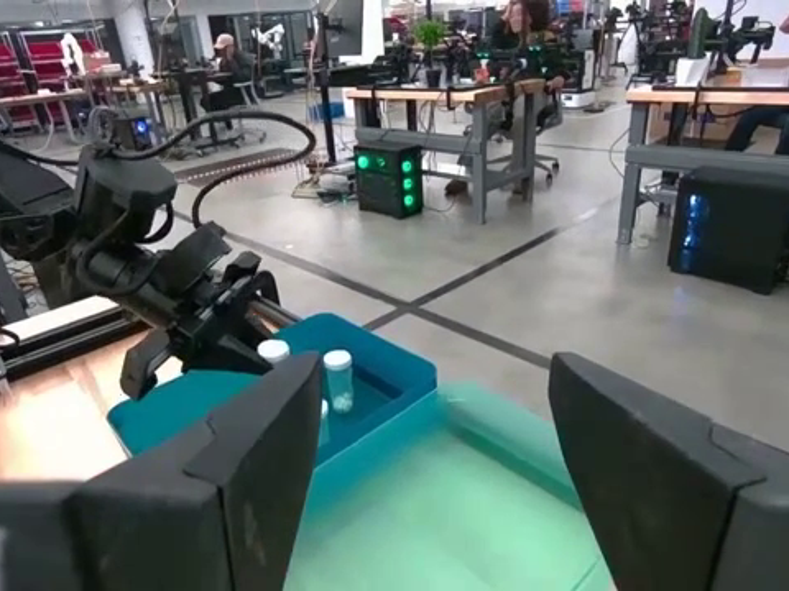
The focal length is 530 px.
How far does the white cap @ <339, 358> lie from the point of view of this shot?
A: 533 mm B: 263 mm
A
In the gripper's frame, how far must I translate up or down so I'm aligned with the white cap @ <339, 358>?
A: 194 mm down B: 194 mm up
A
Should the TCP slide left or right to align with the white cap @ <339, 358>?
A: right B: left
B
